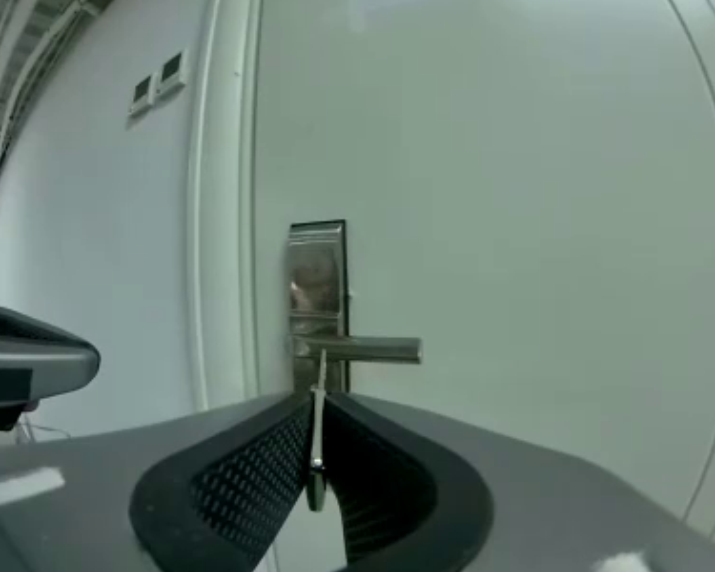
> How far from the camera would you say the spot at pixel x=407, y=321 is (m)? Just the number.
0.293
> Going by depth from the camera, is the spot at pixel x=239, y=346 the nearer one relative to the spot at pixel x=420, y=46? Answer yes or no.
No.
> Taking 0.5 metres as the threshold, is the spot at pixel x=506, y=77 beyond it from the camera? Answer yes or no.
No.
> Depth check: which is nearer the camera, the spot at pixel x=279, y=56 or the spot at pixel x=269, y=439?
spot at pixel x=269, y=439
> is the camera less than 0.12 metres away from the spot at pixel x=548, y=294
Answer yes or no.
No.
